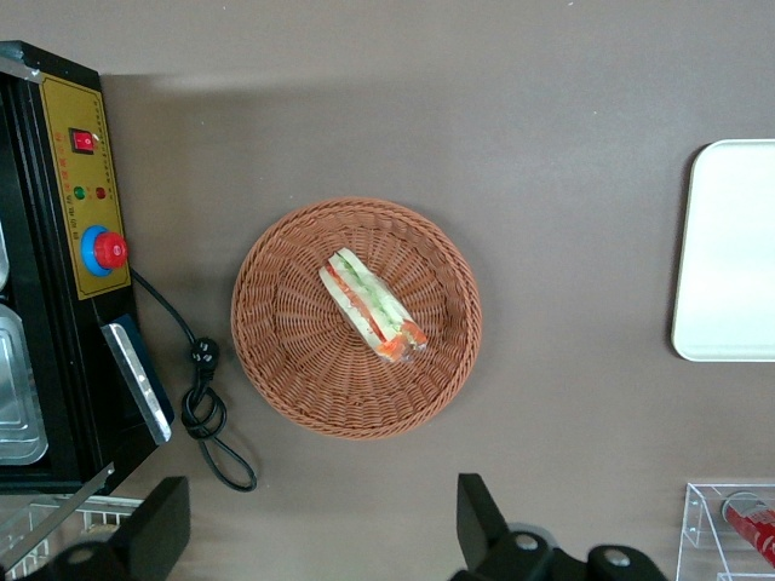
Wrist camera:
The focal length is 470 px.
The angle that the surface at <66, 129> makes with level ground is 87°.
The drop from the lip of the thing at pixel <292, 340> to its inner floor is 1.7 inches.
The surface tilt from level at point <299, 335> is 1°.
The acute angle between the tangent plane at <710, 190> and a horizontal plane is 0°.
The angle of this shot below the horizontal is 79°.
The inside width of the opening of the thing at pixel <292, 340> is 10.7 inches.
